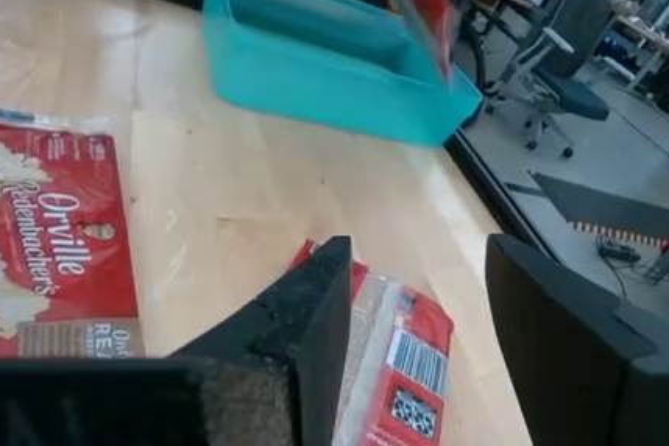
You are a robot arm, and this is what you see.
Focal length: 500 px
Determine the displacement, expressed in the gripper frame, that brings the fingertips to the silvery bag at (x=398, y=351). Right by 0.2 in, down by 4.9 in and forward by 4.5 in.
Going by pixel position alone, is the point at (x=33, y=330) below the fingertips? Yes.
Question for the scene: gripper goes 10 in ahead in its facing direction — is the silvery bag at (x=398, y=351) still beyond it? No.
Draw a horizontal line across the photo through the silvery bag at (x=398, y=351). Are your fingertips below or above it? Above.
